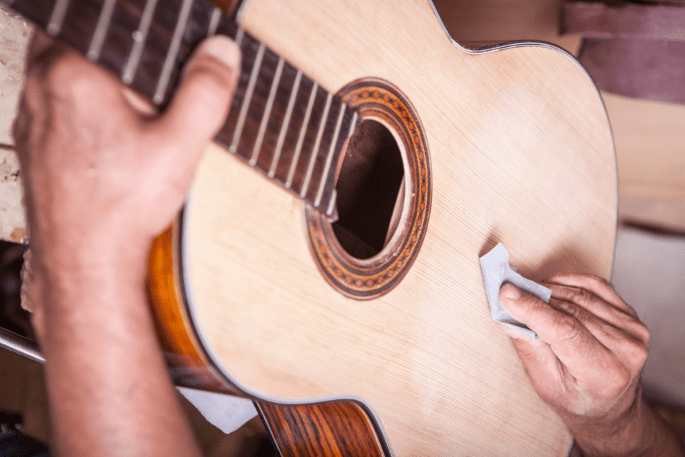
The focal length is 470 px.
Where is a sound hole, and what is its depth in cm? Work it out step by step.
Position in the image: (368, 191)
Opposite edges: (362, 257), (375, 120)
Size in pixels = √((375 - 362)² + (257 - 120)²) = 138 px
Physical size ≈ 8.4 cm
Depth = focal length · physical size / size in pixels = 470 · 8.4 / 138 = 28.6 cm
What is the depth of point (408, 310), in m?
0.252
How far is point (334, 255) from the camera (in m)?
0.219
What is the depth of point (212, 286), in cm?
18.3
